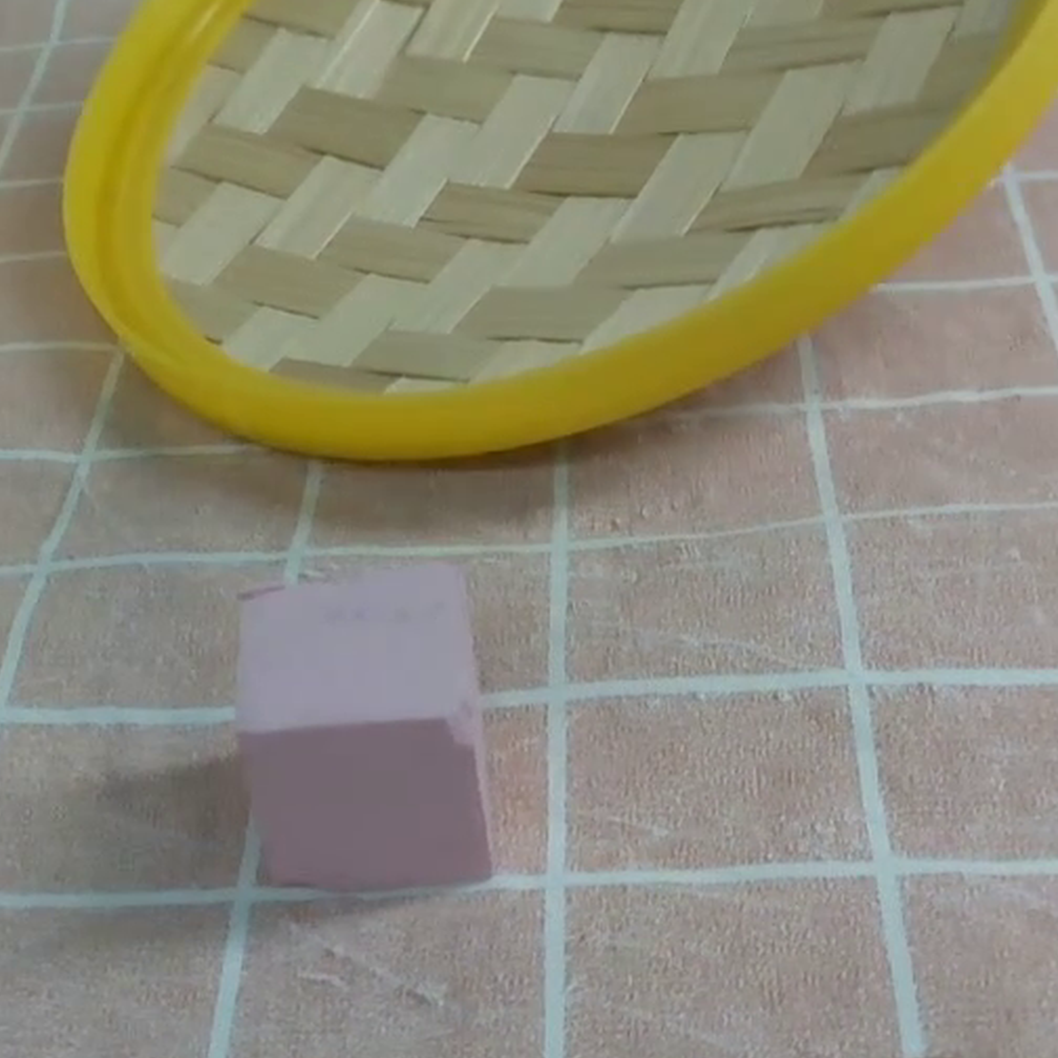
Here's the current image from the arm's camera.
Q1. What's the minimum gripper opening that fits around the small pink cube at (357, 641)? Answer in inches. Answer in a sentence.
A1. The physical width of the small pink cube at (357, 641) comes out to 1.4 in.

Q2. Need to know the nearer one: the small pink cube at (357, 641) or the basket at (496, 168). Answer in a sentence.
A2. Between the basket at (496, 168) and the small pink cube at (357, 641), the nearer to the camera turns out to be the small pink cube.

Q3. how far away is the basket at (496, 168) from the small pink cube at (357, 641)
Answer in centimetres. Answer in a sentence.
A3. The estimated distance from the basket at (496, 168) to the small pink cube at (357, 641) is 17.6 cm.

